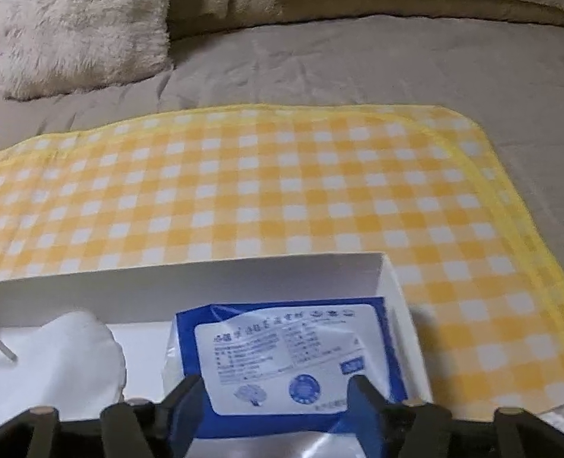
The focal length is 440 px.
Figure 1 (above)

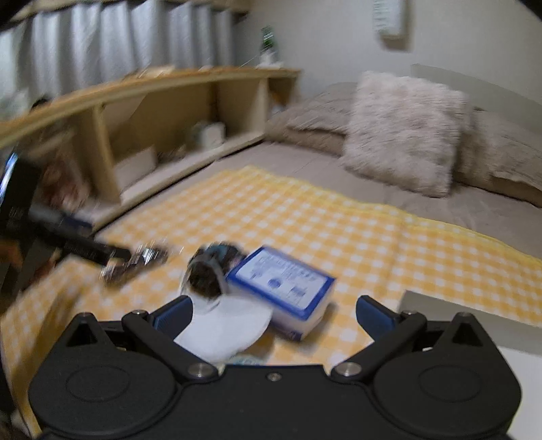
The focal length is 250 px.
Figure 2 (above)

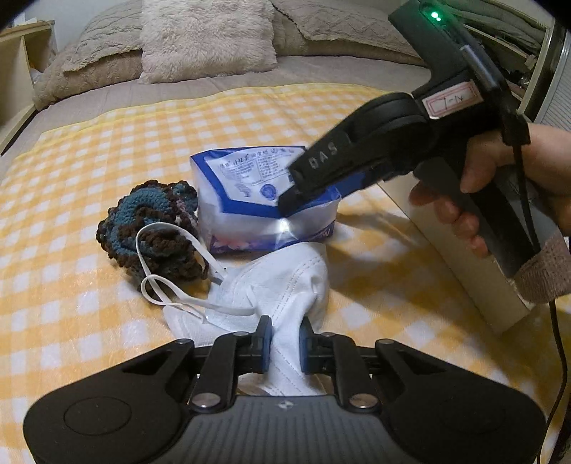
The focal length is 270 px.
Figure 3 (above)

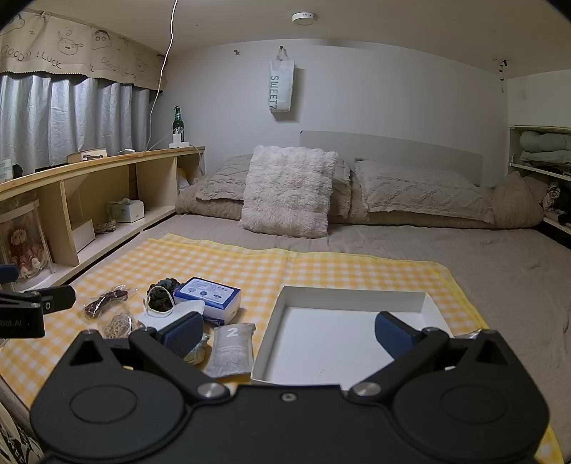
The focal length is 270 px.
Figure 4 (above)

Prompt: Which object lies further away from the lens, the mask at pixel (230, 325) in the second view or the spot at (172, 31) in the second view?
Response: The spot at (172, 31) in the second view

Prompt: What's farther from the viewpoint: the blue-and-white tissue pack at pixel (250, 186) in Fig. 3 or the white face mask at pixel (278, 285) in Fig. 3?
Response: The blue-and-white tissue pack

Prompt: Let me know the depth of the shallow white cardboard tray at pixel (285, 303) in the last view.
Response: 561 mm

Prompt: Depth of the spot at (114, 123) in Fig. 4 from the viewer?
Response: 976 mm

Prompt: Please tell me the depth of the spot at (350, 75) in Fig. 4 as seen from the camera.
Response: 1211 mm

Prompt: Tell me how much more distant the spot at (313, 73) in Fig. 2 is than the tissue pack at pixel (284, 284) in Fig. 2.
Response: 768 mm

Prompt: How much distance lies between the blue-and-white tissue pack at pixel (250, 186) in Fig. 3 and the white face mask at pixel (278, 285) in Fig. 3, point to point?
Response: 79 mm

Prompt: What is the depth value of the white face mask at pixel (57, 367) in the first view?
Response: 238 mm

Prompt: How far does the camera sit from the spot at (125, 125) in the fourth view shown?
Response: 1058 mm

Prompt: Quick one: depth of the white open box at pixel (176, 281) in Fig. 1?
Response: 273 mm

